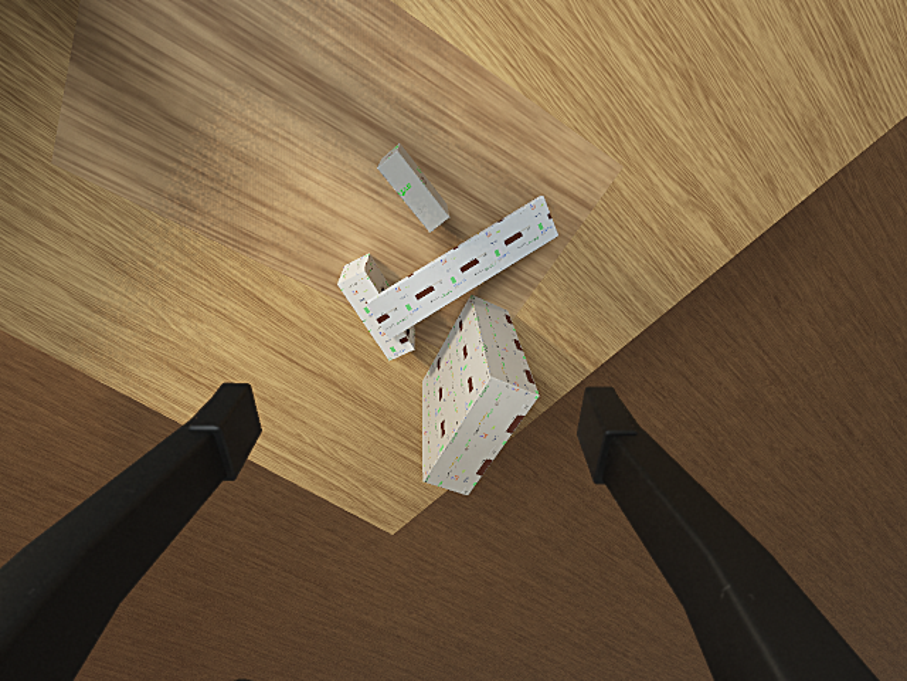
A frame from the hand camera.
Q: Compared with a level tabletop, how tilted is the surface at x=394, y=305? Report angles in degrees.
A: 16
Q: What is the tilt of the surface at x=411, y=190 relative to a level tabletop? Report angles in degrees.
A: 0
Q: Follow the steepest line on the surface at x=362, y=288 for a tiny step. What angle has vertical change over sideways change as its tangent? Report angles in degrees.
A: 0
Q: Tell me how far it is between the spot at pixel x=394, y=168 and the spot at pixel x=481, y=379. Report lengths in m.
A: 0.217
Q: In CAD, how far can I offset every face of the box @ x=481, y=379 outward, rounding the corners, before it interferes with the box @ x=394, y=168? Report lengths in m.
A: 0.107
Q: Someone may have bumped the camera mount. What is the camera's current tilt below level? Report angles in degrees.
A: 60
